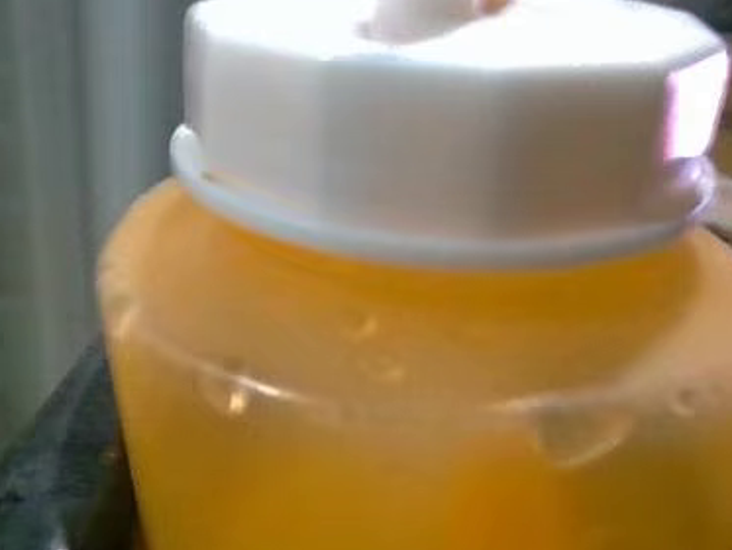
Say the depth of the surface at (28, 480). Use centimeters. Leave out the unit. 5.7
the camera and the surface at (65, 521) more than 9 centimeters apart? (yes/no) No
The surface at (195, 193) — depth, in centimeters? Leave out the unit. 6.1
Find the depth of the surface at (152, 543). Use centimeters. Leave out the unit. 5.8
